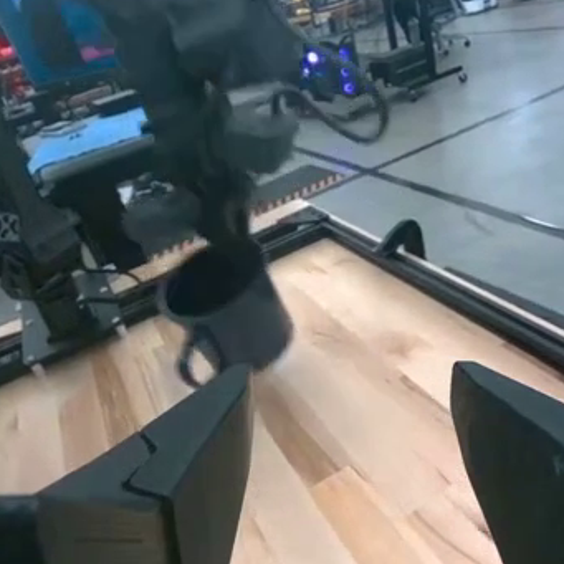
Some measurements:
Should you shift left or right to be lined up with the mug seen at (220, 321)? It's left for the mug seen at (220, 321).
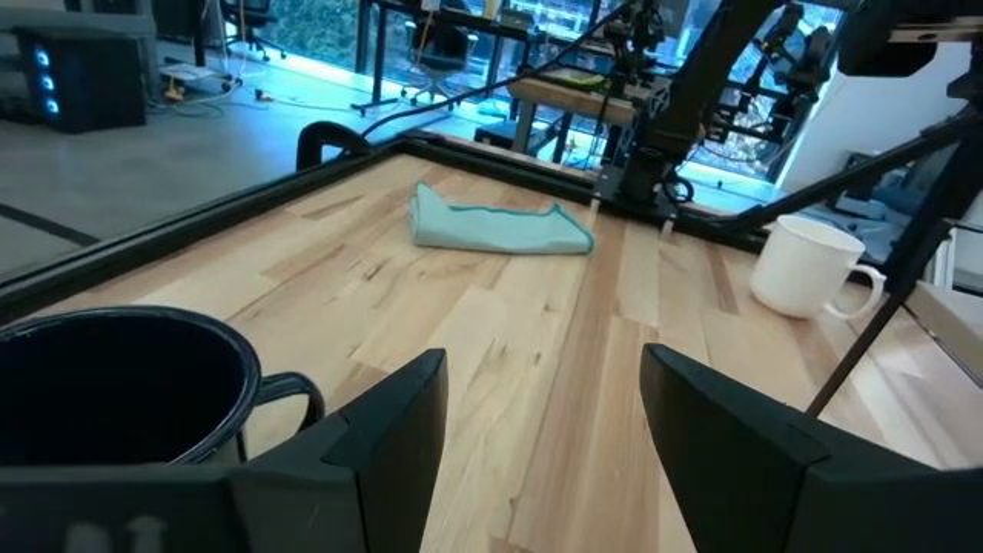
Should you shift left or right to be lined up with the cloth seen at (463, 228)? It's left for the cloth seen at (463, 228).
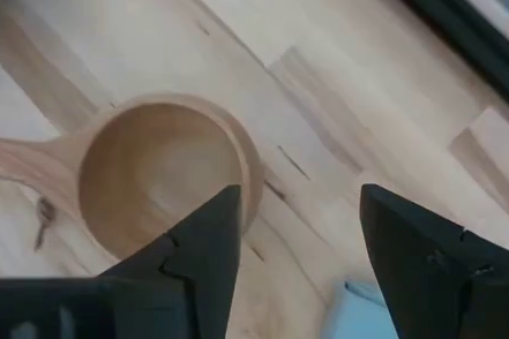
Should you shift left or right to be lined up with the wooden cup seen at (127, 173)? It's left for the wooden cup seen at (127, 173).
